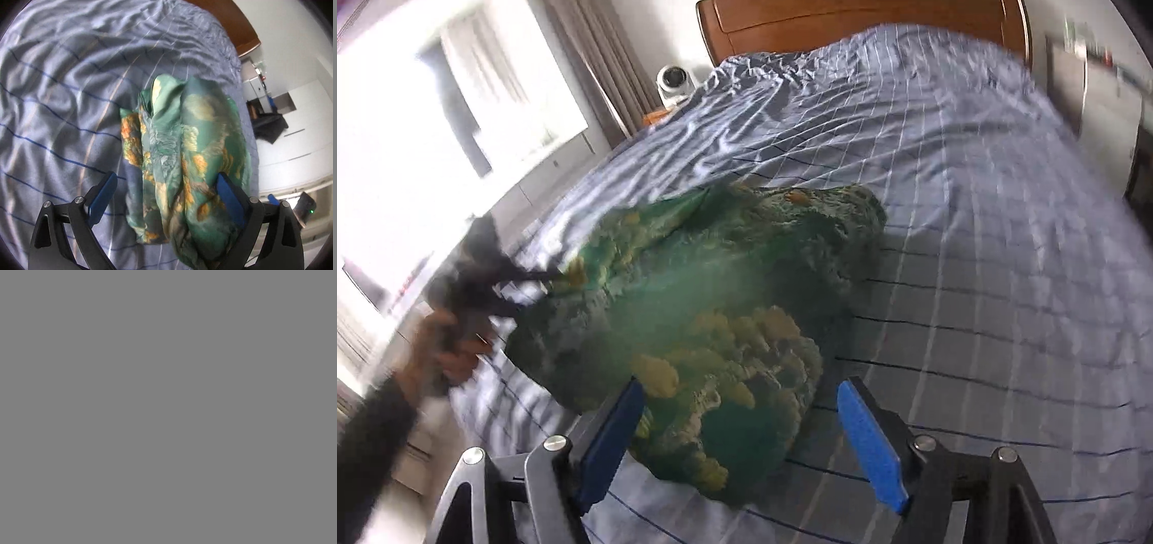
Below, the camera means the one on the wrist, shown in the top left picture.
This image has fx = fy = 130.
Question: closest to cam between the surface at <121, 230> and the surface at <91, 195>?
1. the surface at <121, 230>
2. the surface at <91, 195>
Answer: 2.

Question: What is the direct line distance between the dark cloth at <271, 128> and the blue striped bed sheet at <62, 93>?
1. 250.1 cm
2. 514.9 cm
Answer: 1.

Question: How much distance separates the camera from the surface at <137, 68>?
1. 5.0 cm
2. 8.0 cm
3. 20.9 cm
4. 13.0 cm
Answer: 3.

